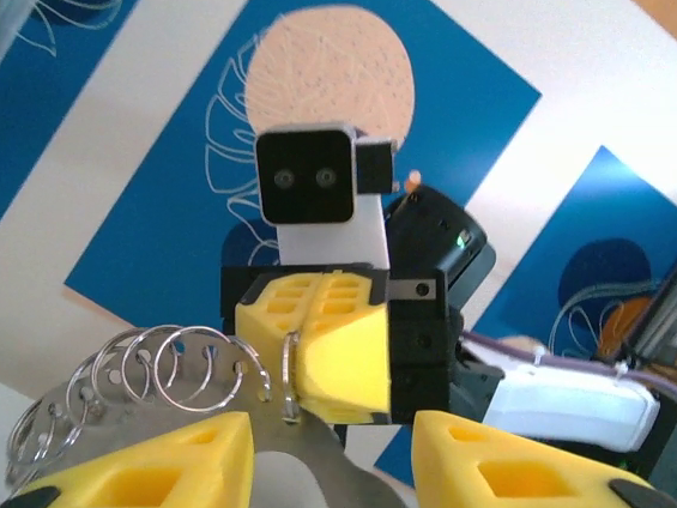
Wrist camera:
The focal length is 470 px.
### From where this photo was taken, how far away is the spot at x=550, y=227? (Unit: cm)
73.7 cm

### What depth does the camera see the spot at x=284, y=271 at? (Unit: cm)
20.7 cm

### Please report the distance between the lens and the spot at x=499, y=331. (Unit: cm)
75.0 cm

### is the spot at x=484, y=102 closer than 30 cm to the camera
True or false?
False

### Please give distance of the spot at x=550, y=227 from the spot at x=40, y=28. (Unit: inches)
30.2 in

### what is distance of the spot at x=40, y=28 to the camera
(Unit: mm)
591 mm

